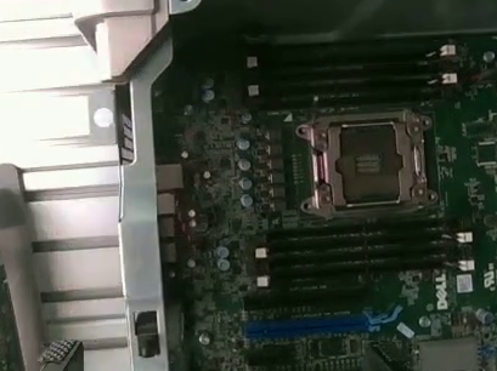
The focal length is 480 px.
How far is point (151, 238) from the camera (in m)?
0.204
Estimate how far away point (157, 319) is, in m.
0.205
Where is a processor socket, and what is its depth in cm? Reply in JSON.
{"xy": [367, 155], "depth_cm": 35.4}
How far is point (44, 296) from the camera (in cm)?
37.1
